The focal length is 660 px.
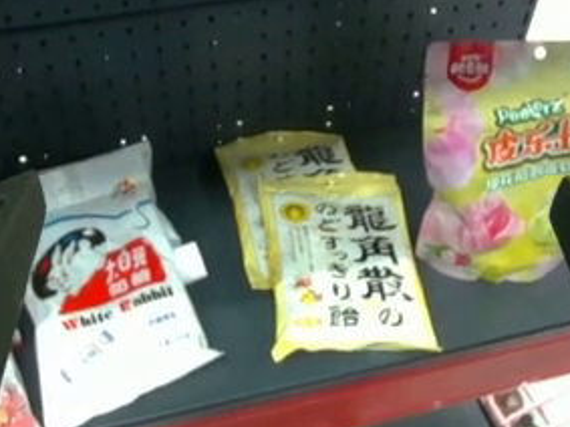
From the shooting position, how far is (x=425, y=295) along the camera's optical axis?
22.45 inches

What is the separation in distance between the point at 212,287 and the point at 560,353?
0.975 feet

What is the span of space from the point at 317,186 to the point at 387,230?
0.08 metres

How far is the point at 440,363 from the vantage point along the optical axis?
530 millimetres

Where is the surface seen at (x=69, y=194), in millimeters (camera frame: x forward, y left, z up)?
(560, 186, 16)

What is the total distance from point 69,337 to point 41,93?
0.759 ft

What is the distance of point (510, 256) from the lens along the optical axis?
565mm

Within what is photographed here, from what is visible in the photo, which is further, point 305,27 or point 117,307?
point 305,27

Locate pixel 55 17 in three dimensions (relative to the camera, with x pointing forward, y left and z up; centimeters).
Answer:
(54.8, 19.3, 16.4)

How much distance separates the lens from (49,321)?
19.42 inches

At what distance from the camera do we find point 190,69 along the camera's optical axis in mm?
617

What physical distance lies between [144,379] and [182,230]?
0.522 feet

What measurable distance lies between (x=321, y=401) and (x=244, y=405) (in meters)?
0.06

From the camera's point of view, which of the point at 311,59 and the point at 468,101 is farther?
the point at 311,59

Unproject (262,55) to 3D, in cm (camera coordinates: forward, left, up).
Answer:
(63.2, 2.2, 14.9)

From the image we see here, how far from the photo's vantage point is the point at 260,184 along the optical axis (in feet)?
2.03

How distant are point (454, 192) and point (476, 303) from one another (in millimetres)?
103

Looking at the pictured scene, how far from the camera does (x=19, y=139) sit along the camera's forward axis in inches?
23.99

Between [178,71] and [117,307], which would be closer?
[117,307]

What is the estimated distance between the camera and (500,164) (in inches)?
20.53

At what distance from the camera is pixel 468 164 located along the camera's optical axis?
0.52 meters
